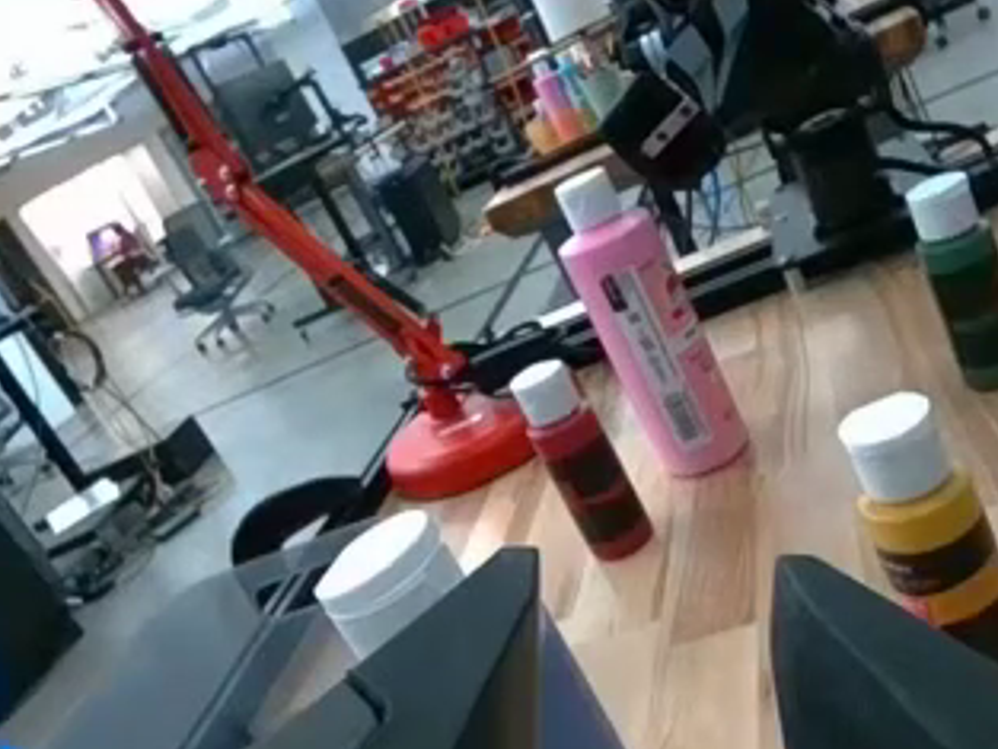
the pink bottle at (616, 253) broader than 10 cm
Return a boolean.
false
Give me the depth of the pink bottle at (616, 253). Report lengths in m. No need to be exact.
0.50 m
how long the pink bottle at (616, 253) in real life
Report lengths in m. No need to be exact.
0.16 m
